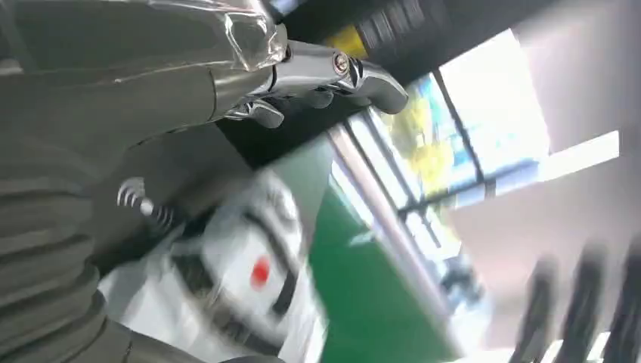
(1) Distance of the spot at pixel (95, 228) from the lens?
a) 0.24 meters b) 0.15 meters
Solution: a
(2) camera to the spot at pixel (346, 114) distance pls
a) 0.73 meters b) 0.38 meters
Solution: b
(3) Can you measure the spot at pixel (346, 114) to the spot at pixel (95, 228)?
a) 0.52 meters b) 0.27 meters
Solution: b
